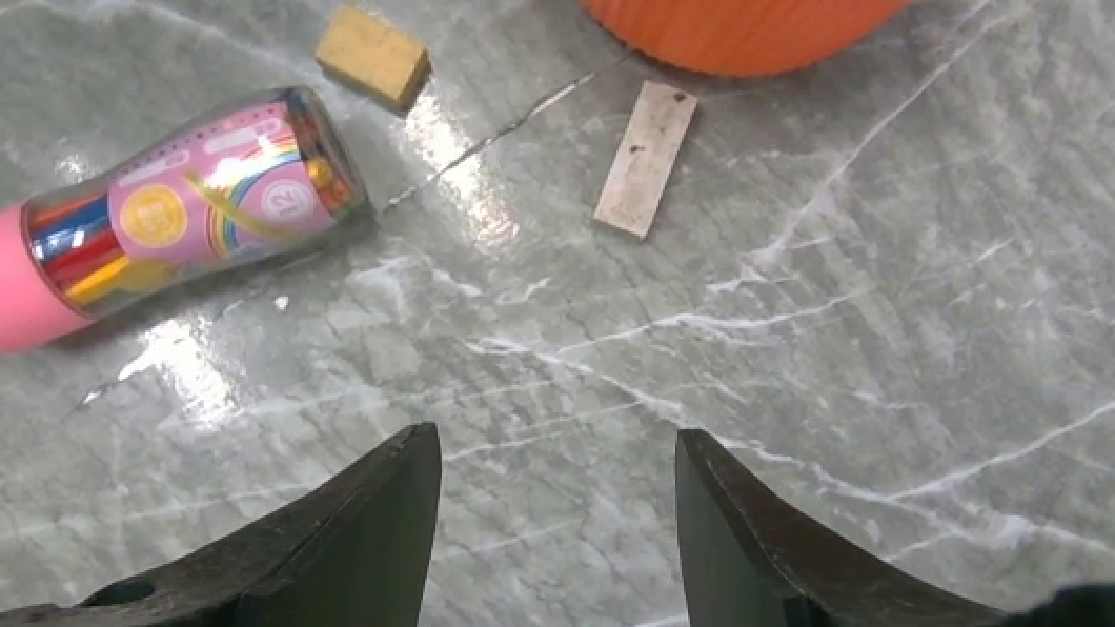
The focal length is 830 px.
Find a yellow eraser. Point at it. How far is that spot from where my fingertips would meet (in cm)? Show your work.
Where the fingertips would meet: at (551, 445), depth ≈ 14.9 cm
Yellow eraser: at (362, 51), depth ≈ 28.3 cm
Forward = object depth − fingertip depth = 28.3 − 14.9 = 13.4 cm
Right of the fingertips ≈ -7.0 cm
Down from the fingertips ≈ -11.8 cm
Straight-line distance = √(forward² + right² + down²) = √(13.4² + (-7.0)² + (-11.8)²) = 19.2 cm
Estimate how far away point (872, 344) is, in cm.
31.0
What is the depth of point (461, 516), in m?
0.295
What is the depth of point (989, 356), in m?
0.315
